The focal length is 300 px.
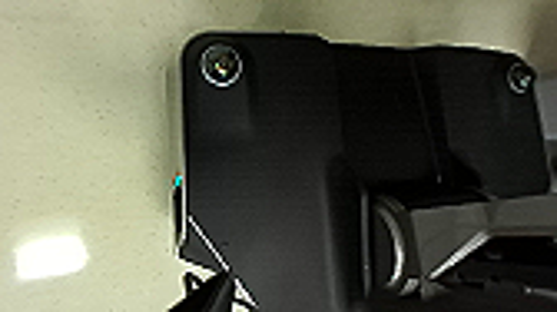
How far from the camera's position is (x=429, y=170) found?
51.2 cm

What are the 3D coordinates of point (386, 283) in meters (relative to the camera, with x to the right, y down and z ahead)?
(0.131, 0.156, 0.367)

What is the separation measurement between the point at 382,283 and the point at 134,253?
0.53 metres

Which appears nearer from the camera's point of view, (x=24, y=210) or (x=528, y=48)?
(x=24, y=210)

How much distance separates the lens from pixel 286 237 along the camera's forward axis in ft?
1.31

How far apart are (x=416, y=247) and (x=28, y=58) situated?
0.78 metres

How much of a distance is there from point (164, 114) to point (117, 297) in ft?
1.33

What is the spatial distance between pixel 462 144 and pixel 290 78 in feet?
1.04

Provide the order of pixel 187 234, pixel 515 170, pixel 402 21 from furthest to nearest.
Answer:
1. pixel 402 21
2. pixel 515 170
3. pixel 187 234

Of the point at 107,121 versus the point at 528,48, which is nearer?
the point at 107,121

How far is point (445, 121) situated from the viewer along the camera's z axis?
510 mm

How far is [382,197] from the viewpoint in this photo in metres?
0.38

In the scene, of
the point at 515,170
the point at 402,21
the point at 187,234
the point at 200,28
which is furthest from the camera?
the point at 402,21

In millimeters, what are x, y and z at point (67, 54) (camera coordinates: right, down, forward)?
(-438, -211, 626)

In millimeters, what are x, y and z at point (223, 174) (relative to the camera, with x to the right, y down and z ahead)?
(-73, 24, 403)

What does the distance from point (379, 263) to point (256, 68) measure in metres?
0.31

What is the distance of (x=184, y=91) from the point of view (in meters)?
0.40

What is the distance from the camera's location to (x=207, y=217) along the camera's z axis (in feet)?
1.27

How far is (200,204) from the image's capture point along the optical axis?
0.39 metres

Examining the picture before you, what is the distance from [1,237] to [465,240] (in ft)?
2.69

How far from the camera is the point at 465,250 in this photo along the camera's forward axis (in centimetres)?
36.0

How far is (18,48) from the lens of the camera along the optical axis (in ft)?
1.99

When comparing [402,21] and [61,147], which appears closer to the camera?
[61,147]
